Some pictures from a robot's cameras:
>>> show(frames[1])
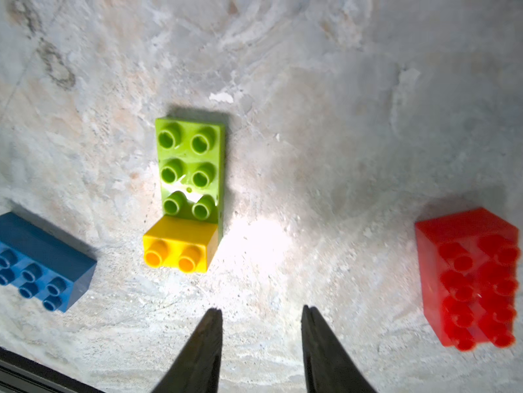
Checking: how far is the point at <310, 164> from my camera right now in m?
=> 0.111 metres
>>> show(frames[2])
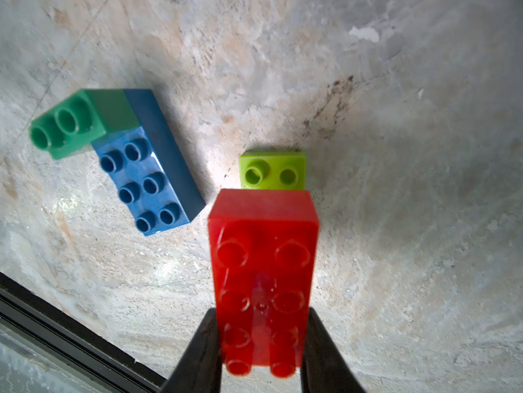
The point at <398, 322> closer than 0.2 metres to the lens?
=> yes
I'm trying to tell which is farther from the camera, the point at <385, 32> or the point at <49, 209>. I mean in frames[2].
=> the point at <49, 209>
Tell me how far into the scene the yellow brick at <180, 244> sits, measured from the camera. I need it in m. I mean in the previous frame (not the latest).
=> 0.104 metres
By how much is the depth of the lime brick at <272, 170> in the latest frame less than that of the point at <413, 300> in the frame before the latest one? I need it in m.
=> 0.032 metres
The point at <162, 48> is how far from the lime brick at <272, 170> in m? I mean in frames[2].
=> 0.072 metres
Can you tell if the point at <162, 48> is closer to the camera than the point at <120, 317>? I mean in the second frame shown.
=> yes
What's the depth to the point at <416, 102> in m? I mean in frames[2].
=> 0.093 metres
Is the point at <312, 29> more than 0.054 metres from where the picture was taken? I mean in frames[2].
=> yes
